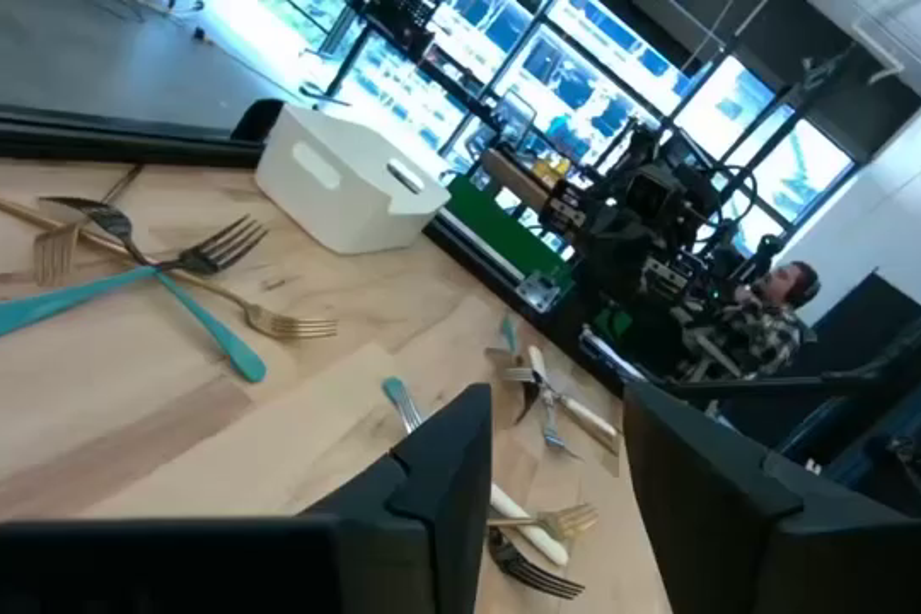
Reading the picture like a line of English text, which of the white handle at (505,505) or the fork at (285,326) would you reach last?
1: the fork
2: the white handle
2
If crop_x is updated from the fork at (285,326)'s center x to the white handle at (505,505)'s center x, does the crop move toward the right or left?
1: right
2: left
1
